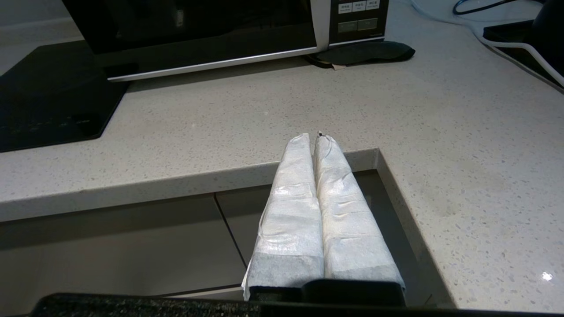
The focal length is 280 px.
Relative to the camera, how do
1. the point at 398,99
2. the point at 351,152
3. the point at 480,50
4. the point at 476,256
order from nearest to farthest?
1. the point at 476,256
2. the point at 351,152
3. the point at 398,99
4. the point at 480,50

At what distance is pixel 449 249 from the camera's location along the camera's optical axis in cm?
25.4

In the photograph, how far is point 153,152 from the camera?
15.18 inches

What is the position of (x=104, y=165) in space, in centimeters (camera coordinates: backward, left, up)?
(-37.8, 23.8, -1.1)

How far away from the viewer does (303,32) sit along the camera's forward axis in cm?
46.0

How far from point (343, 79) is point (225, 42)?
19.9 cm

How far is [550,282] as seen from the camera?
0.226m

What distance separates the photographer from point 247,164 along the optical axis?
13.74 inches

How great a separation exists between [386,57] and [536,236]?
0.334 m

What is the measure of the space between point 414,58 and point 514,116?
0.617ft

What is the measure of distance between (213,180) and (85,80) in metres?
0.406

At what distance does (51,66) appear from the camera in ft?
2.101

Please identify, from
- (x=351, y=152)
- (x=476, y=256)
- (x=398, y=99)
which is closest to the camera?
(x=476, y=256)

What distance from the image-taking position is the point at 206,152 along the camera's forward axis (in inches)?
14.66

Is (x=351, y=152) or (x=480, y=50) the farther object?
(x=480, y=50)

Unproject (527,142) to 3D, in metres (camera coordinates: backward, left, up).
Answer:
(-0.326, -0.284, 0.018)

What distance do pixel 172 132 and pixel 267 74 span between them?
195 millimetres

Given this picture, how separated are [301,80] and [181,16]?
207 millimetres

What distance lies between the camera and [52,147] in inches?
16.52

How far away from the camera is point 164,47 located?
0.451 m

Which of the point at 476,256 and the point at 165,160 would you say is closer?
the point at 476,256

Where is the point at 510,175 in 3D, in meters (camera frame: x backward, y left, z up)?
(-0.299, -0.242, -0.019)

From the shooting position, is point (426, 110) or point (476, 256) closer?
point (476, 256)
